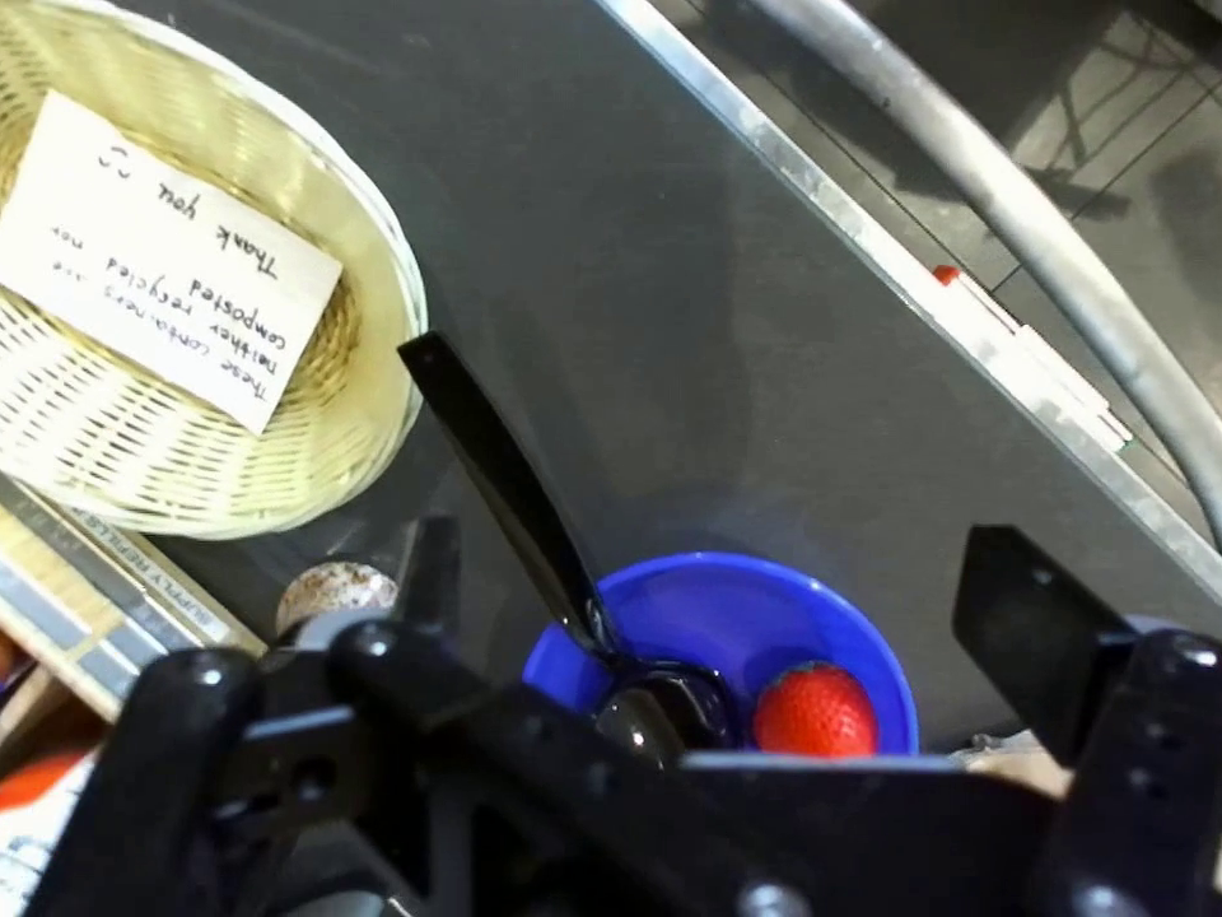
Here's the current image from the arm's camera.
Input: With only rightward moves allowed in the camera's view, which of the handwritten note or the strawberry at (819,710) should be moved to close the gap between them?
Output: the handwritten note
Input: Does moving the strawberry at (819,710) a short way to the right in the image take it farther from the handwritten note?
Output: yes
